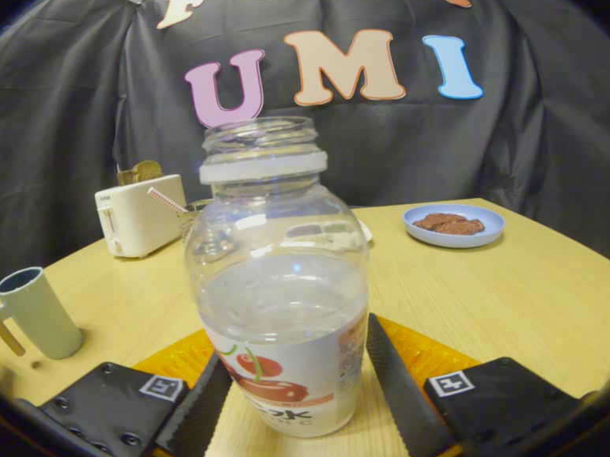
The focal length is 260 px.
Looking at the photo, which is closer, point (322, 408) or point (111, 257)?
point (322, 408)

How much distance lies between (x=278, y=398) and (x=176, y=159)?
935 millimetres

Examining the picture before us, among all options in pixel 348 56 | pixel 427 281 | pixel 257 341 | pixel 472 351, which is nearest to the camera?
pixel 257 341

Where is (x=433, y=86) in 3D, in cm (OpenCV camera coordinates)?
(39.1, -49.2, 60.4)

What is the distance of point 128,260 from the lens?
0.44 metres

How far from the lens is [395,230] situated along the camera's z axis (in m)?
0.46

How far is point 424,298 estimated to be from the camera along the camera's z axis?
261 millimetres

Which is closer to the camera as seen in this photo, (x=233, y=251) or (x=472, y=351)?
(x=233, y=251)

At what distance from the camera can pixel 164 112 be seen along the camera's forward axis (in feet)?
2.53

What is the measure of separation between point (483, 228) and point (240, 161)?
0.46 metres

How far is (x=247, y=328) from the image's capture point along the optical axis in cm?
7.8

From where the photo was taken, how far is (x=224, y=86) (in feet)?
2.31

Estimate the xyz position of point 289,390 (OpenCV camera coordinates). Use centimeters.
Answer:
(-0.7, 7.6, 8.6)

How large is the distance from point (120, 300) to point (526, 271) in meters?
0.58

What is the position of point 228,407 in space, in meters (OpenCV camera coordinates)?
(-0.060, 0.159, 0.146)

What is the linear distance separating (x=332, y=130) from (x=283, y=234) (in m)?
0.71

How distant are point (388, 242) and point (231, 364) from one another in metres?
0.37

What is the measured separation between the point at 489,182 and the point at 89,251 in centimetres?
118.5

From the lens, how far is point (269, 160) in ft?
0.26

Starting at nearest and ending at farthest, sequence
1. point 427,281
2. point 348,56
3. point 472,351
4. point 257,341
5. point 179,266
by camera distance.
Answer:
point 257,341
point 472,351
point 427,281
point 179,266
point 348,56

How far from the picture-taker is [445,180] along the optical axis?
68.5cm

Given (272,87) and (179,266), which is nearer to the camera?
(179,266)

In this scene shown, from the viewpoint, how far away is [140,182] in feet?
1.57
